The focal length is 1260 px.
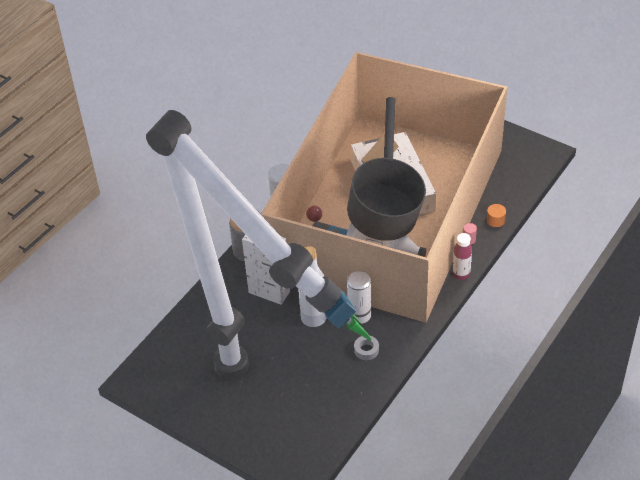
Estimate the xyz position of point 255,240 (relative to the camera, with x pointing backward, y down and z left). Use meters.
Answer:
(-2.355, 0.001, 0.120)

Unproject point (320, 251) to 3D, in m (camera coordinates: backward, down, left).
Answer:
(-2.865, 0.026, -0.001)

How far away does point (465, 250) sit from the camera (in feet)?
9.559

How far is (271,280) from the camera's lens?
9.526ft

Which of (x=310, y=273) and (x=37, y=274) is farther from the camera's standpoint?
(x=37, y=274)

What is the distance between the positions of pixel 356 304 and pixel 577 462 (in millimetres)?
1178

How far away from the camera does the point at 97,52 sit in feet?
16.515

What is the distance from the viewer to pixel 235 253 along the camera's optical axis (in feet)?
9.975

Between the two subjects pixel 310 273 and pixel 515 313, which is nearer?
pixel 310 273

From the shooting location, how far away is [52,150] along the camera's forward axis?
13.670 feet

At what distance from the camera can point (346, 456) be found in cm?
267.9

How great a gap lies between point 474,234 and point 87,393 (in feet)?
4.931

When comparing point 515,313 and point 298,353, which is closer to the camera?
point 298,353

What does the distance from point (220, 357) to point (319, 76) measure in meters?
2.277

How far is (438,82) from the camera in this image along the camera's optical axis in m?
3.172

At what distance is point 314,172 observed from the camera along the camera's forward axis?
3.131 m

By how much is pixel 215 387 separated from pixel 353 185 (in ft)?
1.828
